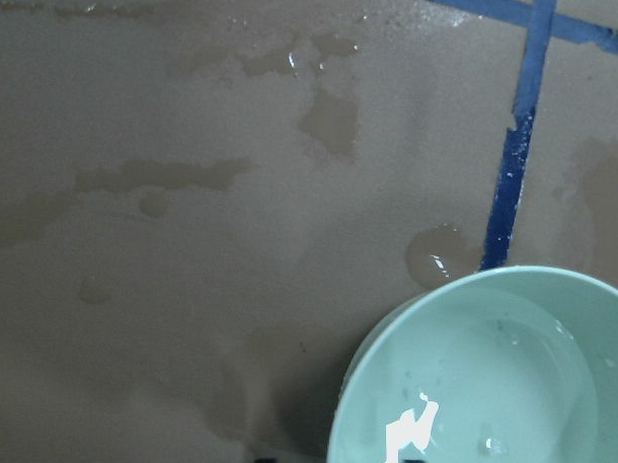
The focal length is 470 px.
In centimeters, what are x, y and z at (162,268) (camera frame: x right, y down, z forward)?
(-5.3, 1.4, 17.1)

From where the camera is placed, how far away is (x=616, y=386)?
0.534 feet

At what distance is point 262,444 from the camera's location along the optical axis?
0.175 metres

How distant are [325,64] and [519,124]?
0.080 m

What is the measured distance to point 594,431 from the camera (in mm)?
170

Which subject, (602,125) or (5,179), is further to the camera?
(602,125)

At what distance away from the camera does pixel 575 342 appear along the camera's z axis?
16.8 cm

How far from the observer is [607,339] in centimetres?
15.7

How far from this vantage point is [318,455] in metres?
0.177

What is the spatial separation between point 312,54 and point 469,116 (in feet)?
0.214

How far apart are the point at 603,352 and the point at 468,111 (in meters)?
0.099

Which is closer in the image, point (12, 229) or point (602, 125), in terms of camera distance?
point (12, 229)

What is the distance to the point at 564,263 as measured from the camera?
0.618ft

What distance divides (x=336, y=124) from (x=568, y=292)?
9.8cm

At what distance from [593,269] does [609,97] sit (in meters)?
0.070

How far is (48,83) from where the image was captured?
0.167 metres

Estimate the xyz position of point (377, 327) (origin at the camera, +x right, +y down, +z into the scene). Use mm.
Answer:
(24, 34, 164)

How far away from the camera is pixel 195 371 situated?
6.78 inches

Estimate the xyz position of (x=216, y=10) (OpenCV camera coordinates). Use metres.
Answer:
(-0.034, -0.081, 0.173)

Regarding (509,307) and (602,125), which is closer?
(509,307)

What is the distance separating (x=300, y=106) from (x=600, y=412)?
6.14 inches
